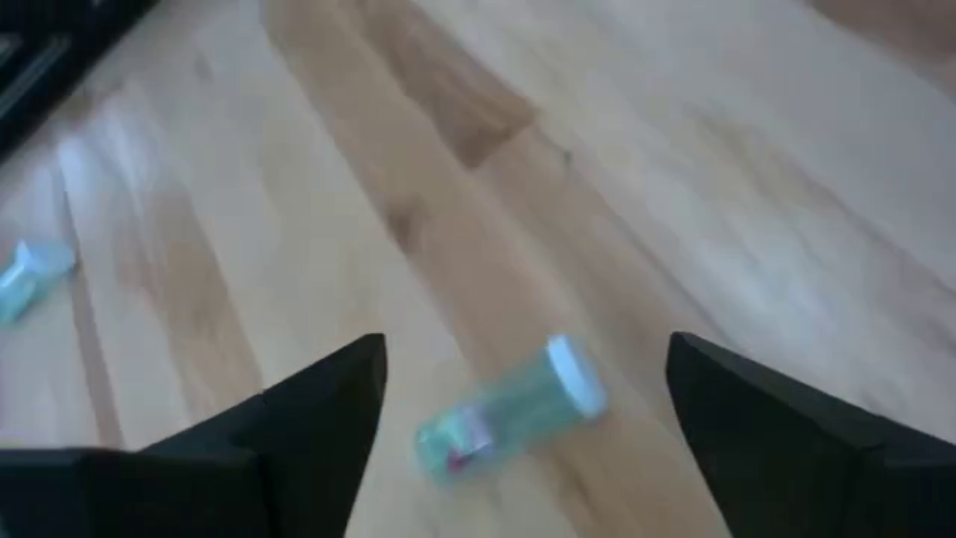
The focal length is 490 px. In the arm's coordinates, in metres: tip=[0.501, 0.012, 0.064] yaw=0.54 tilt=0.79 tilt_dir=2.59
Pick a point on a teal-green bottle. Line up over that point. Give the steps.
Teal-green bottle: at (508, 411)
Going straight down, the gripper lands at: (578, 374)
Gap right in the image: about -0.026 m
Gap up in the image: about -0.010 m
Image right, in the arm's axes = (cos(yaw), sin(yaw)) = (cos(0.54), sin(0.54)) = (0.858, 0.514)
Image up, in the arm's axes = (-sin(yaw), cos(yaw)) = (-0.514, 0.858)
Move = gap right * image right + gap up * image up = -0.026 * (0.858, 0.514) + (-0.010) * (-0.514, 0.858) = (-0.017, -0.022) m
Target = tip + move = (0.501, 0.012) + (-0.017, -0.022) = (0.484, -0.010) m
Distance to move = sqrt((-0.017)^2 + (-0.022)^2) = 0.028 m
Lined up to begin with (within 0.02 m)? 0.028 >= 0.02, so no
